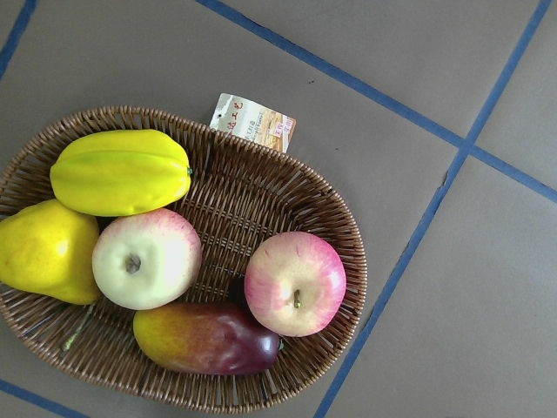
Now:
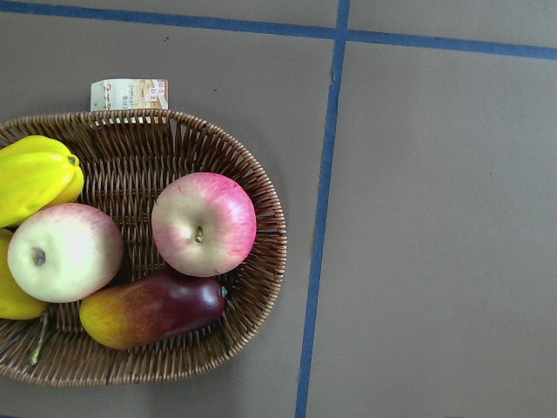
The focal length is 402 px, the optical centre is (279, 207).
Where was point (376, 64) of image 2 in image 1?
[485, 185]
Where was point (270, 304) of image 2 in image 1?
[321, 372]
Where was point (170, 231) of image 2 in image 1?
[274, 288]
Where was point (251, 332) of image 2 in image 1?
[293, 391]
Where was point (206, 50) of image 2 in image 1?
[344, 108]
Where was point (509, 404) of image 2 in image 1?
out of view
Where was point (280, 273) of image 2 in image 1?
[341, 349]
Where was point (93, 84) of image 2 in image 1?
[223, 94]
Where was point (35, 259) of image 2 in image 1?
[128, 264]
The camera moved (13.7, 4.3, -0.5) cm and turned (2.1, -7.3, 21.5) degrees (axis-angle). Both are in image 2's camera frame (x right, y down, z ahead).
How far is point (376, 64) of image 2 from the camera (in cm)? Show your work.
Same point in image 1: (485, 185)
Lens distortion: small
Corrected for the turn = (485, 185) rotated by (-2.1, 7.3, -21.5) degrees = (530, 109)
Shift in x = 530 − 376 = 154 px
Pixels from centre = 530 − 279 = 251 px
Depth = (focal length × move right − pixels from centre × move ahead) ÷ shift = (402 × 13.7 − 251 × (-0.5)) ÷ 154 = (5507.4 − (-125.5)) ÷ 154 = 5632.9 ÷ 154 = 36.6 cm
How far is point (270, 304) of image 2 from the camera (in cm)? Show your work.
Same point in image 1: (321, 372)
Lens distortion: small
Corrected for the turn = (321, 372) rotated by (-2.1, 7.3, -21.5) degrees = (437, 357)
Shift in x = 437 − 270 = 167 px
Pixels from centre = 437 − 279 = 158 px
Depth = (focal length × move right − pixels from centre × move ahead) ÷ shift = (402 × 13.7 − 158 × (-0.5)) ÷ 167 = (5507.4 − (-79)) ÷ 167 = 5586.4 ÷ 167 = 33.5 cm
